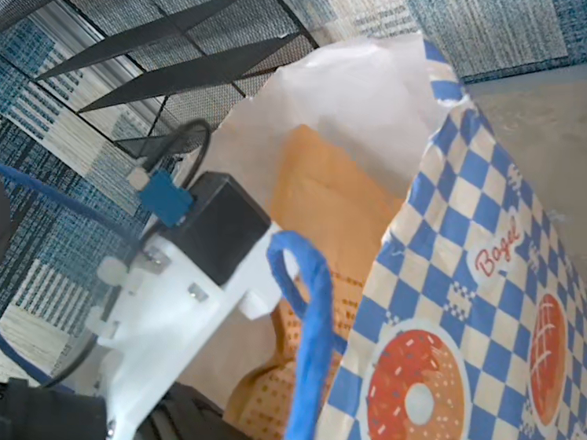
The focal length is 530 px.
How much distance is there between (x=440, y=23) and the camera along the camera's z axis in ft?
1.879

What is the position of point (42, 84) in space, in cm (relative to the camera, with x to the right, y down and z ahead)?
(-38.7, -19.5, 78.8)

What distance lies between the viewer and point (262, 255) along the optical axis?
0.189m

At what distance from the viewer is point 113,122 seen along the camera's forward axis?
2.745 feet

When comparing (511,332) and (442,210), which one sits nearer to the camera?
(442,210)

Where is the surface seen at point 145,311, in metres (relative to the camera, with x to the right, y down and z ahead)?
(-0.053, 0.030, 0.186)

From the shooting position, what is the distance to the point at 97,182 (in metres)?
0.860

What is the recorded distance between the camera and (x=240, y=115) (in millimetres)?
258

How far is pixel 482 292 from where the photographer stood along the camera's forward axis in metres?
0.202

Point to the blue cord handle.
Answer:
(302,399)

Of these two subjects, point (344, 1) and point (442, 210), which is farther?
point (344, 1)

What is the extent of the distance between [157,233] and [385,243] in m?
0.078

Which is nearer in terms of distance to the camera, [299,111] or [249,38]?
[299,111]

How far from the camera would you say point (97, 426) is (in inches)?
7.00

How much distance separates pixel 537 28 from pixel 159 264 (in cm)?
49.2

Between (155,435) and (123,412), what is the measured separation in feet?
0.047

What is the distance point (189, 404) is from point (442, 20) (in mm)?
489

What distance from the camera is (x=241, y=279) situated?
186 millimetres
